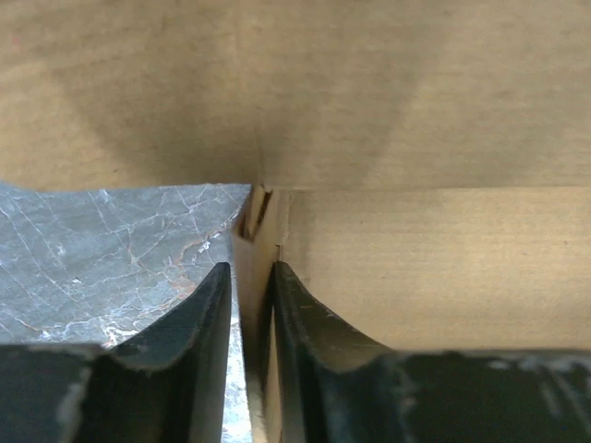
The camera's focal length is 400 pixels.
From the end effector fingertips to the box at column 443, row 254 it is 7.1cm.
